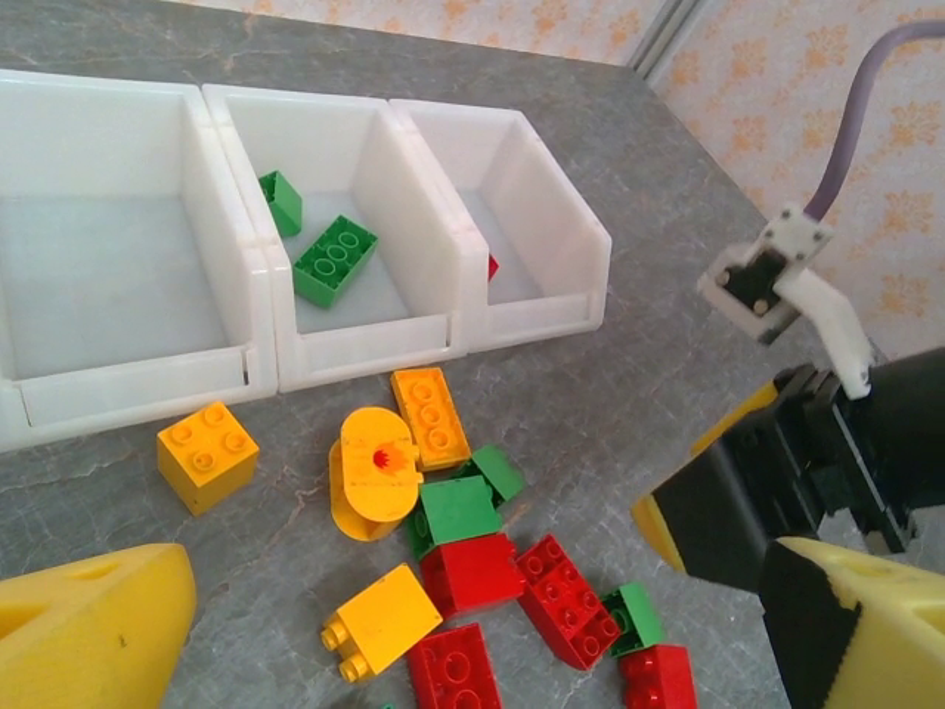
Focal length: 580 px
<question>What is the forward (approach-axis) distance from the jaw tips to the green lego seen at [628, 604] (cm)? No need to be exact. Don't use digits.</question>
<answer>Fifteen centimetres.</answer>
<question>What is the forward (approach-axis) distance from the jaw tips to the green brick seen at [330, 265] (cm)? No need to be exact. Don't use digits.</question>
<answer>Twenty-nine centimetres.</answer>
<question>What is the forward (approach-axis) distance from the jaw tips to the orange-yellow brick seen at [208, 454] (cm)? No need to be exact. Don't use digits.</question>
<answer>Fourteen centimetres.</answer>
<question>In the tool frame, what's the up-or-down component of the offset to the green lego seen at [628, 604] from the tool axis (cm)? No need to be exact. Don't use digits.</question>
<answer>Down eighteen centimetres.</answer>
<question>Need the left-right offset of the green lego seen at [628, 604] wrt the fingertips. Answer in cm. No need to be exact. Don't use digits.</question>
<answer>Right eight centimetres.</answer>
